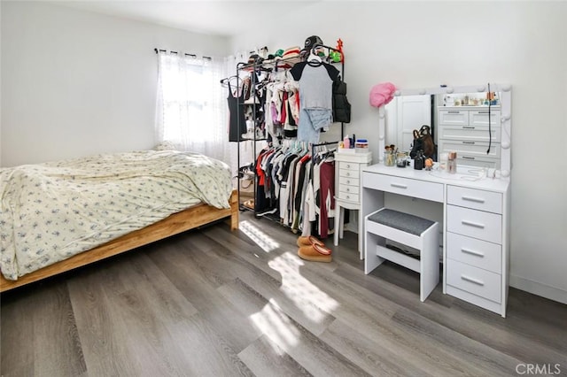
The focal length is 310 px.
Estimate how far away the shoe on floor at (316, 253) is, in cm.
267.2
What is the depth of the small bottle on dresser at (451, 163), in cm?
230.6
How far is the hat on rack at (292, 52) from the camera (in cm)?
318.2
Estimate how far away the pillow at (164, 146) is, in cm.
420.3
